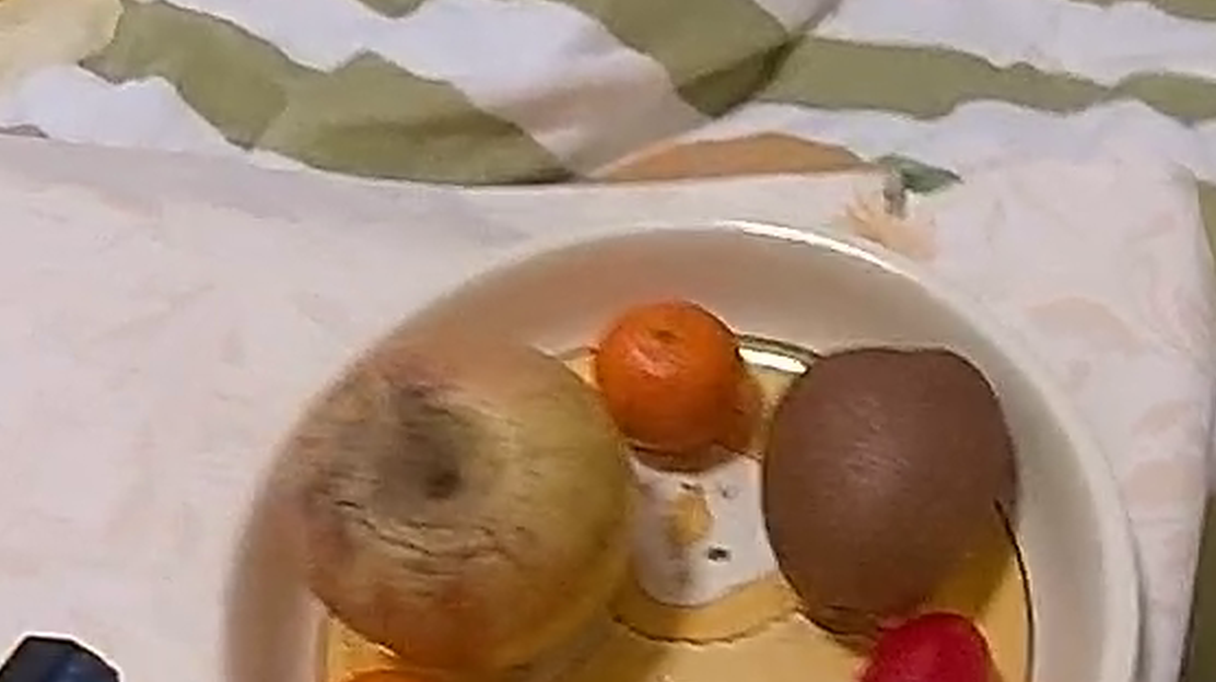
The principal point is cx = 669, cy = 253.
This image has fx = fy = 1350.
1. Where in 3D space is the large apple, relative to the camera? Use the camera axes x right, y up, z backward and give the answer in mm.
(-44, -45, -258)
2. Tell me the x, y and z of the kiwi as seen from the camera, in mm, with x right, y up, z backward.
(42, -39, -274)
